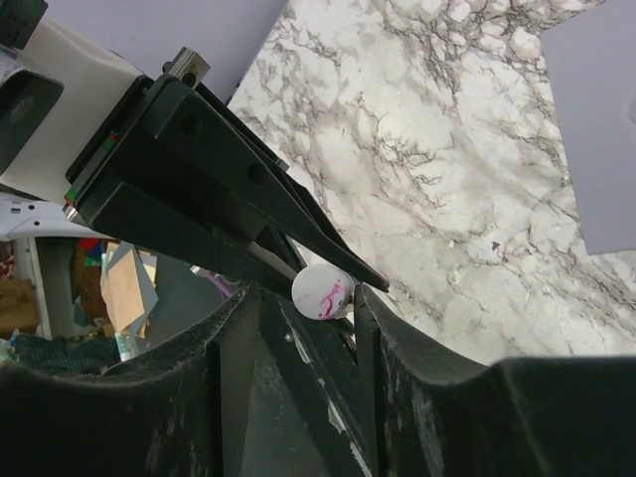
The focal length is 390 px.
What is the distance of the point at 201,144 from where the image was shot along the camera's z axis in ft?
0.469

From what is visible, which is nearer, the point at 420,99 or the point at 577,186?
the point at 577,186

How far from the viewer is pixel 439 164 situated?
1.444 ft

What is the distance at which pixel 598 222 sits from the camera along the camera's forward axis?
13.26 inches

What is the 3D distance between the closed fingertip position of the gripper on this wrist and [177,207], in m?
0.060

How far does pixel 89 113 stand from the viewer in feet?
0.448

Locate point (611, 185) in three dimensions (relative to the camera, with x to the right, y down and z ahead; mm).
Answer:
(251, -48, 332)

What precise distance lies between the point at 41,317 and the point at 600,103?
97.14 inches

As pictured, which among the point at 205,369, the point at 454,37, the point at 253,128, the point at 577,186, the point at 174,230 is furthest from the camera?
the point at 253,128

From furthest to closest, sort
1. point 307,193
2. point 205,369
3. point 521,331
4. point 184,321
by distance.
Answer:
point 184,321, point 521,331, point 307,193, point 205,369

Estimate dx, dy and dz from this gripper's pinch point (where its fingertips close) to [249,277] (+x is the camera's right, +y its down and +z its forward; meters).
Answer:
(-0.025, -0.004, 0.019)

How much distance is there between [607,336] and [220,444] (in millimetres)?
363

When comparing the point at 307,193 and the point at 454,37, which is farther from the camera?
the point at 454,37

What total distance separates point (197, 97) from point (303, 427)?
0.510m

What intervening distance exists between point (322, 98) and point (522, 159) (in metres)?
0.298

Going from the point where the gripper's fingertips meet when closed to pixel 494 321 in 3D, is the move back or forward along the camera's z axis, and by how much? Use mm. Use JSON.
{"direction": "forward", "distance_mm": 240}

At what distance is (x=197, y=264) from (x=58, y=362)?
2068 mm

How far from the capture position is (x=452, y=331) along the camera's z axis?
416 mm

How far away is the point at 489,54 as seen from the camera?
412 millimetres

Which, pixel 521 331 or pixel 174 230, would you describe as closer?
pixel 174 230

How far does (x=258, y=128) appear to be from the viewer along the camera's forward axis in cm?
65.9

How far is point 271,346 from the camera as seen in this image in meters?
0.594

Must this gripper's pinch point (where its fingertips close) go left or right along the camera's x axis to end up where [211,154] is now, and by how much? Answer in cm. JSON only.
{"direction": "left", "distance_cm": 3.6}

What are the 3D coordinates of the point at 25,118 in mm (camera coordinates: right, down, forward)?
(-93, -39, 121)

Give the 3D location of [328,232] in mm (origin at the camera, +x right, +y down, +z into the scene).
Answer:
(4, -5, 197)

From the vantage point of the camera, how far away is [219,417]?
0.274 feet

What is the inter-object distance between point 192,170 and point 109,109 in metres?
0.035
